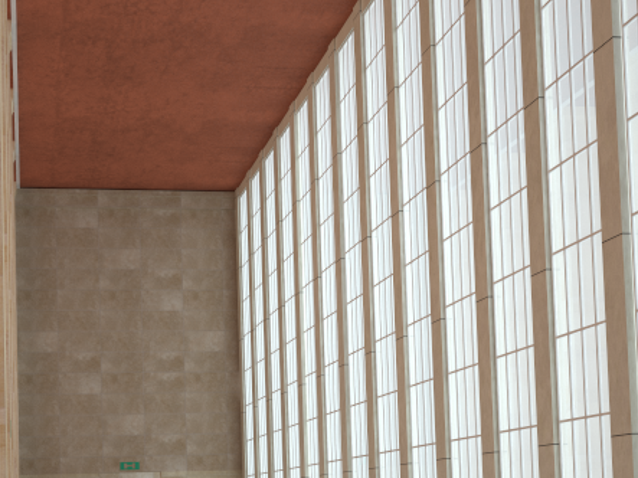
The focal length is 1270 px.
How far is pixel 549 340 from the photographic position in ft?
83.9

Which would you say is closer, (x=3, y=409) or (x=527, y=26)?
(x=3, y=409)

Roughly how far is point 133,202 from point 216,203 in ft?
13.3

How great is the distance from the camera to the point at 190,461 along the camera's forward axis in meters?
60.1

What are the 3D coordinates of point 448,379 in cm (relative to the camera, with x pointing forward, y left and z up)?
(3180, -324, -350)

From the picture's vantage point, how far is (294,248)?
162ft

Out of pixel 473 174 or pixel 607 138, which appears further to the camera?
pixel 473 174

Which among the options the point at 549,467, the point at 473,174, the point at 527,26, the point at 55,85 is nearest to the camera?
the point at 549,467

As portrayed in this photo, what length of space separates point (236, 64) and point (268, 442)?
55.5 feet

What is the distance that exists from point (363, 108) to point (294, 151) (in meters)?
10.0

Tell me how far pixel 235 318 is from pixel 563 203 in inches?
1491

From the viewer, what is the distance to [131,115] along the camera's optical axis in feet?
167

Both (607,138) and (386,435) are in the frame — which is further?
(386,435)

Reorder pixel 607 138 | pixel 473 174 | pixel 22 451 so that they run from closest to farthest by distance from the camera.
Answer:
pixel 607 138, pixel 473 174, pixel 22 451

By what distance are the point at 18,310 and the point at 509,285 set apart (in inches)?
1442

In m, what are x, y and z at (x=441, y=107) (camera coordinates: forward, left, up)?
(32.95, -3.05, 3.24)

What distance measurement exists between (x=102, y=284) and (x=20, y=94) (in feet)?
49.4

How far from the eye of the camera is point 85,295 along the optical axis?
6065 centimetres

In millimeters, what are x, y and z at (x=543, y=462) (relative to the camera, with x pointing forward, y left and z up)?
(25587, -4543, -4506)

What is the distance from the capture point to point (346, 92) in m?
42.6

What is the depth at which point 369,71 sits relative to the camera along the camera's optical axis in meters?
39.8

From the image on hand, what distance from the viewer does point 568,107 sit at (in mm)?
25527

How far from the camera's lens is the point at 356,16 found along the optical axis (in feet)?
134
